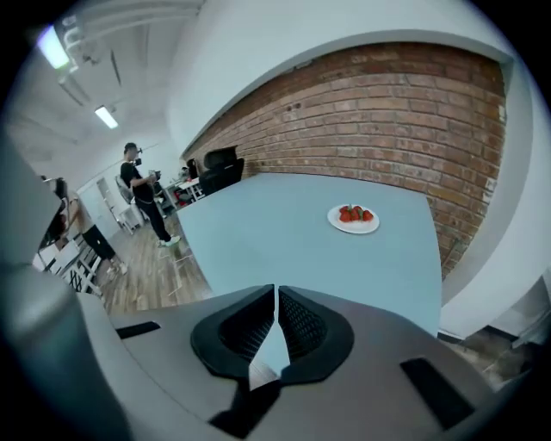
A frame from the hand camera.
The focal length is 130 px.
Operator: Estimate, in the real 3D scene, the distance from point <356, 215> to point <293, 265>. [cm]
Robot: 23 centimeters
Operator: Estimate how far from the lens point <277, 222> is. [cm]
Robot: 42 centimeters
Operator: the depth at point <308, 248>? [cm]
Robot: 30 centimeters
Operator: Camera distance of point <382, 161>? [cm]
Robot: 48 centimeters
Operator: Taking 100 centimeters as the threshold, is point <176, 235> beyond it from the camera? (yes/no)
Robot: yes
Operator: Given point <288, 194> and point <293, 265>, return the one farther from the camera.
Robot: point <288, 194>
